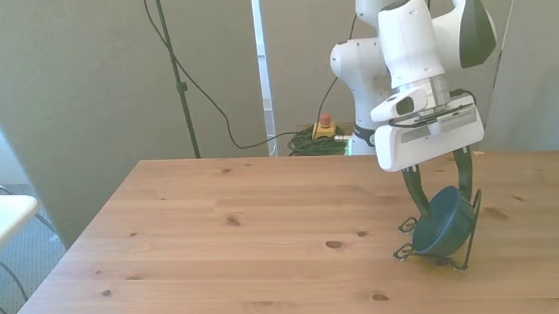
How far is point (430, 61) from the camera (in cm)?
60.4
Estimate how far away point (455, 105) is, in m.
0.652
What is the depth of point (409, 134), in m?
0.625
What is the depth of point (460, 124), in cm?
65.7
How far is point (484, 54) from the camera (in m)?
0.649
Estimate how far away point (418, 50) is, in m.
0.595
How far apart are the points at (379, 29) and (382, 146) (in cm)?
18.5
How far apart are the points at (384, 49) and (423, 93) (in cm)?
9.4
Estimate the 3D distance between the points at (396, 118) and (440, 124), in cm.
9.5
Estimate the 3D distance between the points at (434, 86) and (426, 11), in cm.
11.3
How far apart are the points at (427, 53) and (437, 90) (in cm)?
5.6
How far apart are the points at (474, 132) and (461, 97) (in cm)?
6.4
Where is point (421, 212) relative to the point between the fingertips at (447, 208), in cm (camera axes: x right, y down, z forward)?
-4.8, 0.6, -1.4
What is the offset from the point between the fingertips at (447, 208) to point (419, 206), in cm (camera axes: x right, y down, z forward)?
-5.3, -0.4, -1.8
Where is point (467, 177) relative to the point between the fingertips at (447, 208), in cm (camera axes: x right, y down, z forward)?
3.4, -5.3, -0.1
